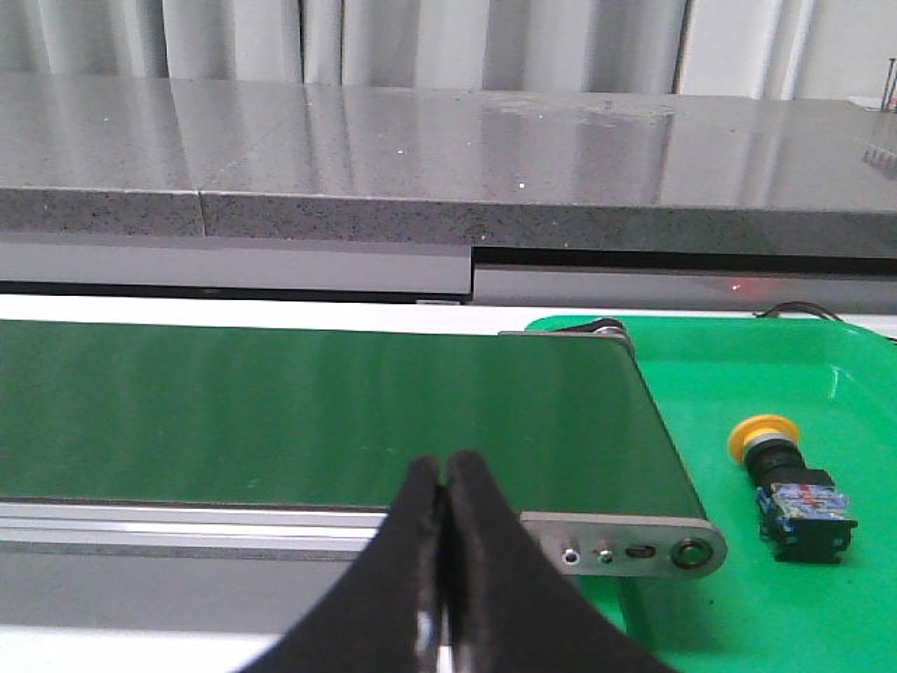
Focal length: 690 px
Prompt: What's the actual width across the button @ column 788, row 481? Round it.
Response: Roughly 4 centimetres

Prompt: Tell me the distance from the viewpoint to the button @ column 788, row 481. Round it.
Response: Roughly 35 centimetres

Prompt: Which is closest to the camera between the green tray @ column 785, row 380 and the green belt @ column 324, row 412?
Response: The green belt

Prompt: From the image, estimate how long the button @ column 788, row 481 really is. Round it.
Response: Roughly 8 centimetres

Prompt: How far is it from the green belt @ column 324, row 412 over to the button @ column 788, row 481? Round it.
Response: Roughly 23 centimetres

